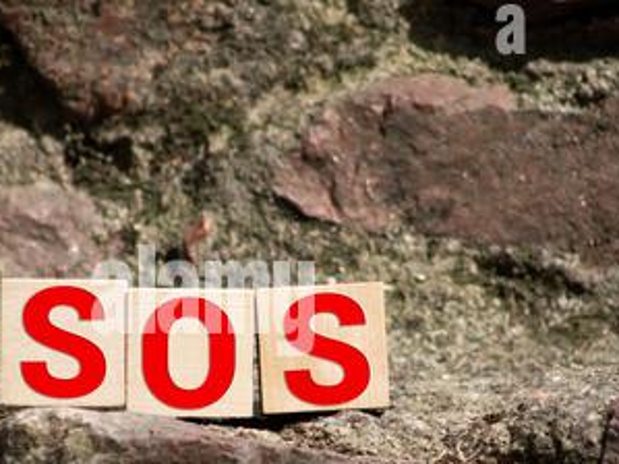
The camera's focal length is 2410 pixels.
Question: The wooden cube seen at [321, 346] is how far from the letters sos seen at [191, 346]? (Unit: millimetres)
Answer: about 31 millimetres

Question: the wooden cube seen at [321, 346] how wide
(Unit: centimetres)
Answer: about 3.0 centimetres

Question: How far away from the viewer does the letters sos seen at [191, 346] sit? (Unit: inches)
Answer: about 22.4 inches

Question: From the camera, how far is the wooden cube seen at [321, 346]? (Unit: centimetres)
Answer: about 57.3 centimetres

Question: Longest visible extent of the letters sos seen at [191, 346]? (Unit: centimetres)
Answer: about 9.1 centimetres

